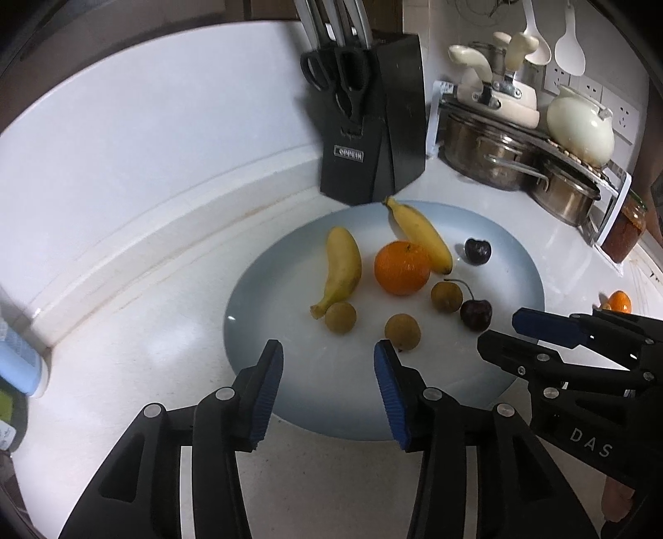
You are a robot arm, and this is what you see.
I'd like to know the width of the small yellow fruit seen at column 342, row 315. I'd estimate 0.9 in.
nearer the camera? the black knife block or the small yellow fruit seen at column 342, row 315 Pretty sure it's the small yellow fruit.
